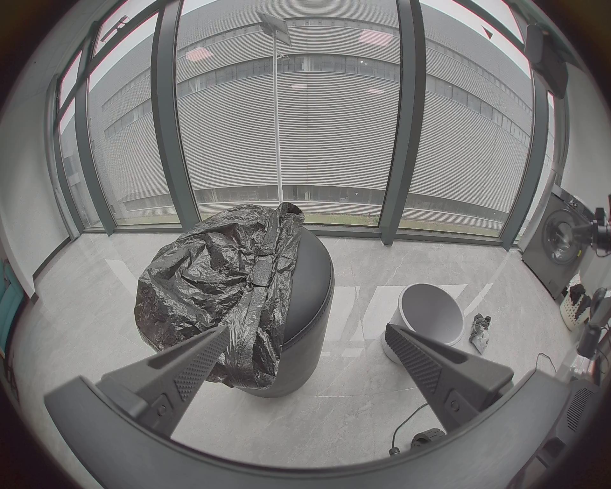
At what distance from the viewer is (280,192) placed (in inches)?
41.44

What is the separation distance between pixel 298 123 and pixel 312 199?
47.7 centimetres

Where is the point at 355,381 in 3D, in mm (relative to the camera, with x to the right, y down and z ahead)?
(166, 454, 438)

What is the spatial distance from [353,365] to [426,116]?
1317mm

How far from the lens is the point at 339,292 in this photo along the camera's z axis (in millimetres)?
755

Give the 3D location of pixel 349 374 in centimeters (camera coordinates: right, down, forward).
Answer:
(15.0, 43.9, 45.9)

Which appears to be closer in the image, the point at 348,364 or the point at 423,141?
the point at 348,364

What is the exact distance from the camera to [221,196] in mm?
1098

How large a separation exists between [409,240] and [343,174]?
0.694 metres

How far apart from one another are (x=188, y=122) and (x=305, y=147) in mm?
814

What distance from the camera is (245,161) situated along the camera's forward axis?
3.119 feet

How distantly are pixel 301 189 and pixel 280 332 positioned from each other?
988 mm

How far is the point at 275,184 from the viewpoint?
3.381ft

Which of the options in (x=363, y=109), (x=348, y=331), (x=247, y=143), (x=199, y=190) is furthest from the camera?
(x=199, y=190)

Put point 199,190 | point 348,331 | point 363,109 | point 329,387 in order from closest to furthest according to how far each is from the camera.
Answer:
point 329,387, point 348,331, point 363,109, point 199,190

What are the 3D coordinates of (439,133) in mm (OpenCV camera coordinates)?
(832, -692, 712)

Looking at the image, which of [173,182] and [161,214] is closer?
[173,182]

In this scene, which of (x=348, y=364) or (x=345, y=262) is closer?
(x=348, y=364)

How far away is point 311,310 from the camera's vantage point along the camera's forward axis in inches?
7.59

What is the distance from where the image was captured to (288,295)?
0.193m

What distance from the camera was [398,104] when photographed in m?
0.671

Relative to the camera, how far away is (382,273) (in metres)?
0.845

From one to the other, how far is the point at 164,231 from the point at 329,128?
157.2cm
